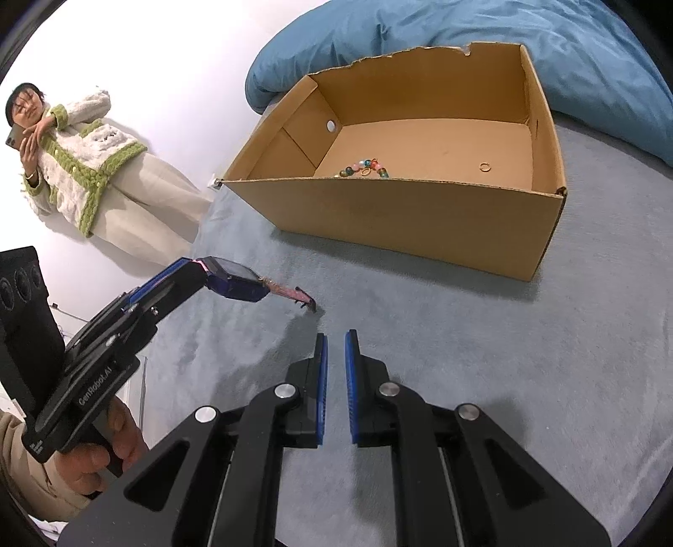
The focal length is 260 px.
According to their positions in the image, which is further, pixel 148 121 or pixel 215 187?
pixel 215 187

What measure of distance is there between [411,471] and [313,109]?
1.333ft

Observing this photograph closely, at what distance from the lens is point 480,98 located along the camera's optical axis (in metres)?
0.22

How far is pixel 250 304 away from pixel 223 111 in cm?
140.6

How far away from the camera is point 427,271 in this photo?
0.22 meters

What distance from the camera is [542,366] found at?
138 millimetres

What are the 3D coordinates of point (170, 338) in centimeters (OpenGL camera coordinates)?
(-30.6, -11.5, -40.6)

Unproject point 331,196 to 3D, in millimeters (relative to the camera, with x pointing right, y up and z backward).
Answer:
(-2, 60, -186)

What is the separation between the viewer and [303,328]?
264mm

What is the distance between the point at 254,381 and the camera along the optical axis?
266 mm

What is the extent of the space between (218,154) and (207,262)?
1.37 meters

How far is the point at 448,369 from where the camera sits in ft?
0.59

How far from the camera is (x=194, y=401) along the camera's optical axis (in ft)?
1.00

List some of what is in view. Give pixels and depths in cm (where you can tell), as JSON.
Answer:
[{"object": "box", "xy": [403, 214], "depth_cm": 16.8}, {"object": "watch", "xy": [236, 284], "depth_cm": 15.6}, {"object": "beaded bracelet", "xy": [363, 168]}, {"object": "small gold ring", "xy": [485, 166]}]

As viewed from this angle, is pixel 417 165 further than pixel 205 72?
No

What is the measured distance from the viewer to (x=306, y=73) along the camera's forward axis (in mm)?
432

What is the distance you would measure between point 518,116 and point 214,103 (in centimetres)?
150.1

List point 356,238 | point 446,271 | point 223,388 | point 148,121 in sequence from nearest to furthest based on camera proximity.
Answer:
point 446,271, point 356,238, point 223,388, point 148,121
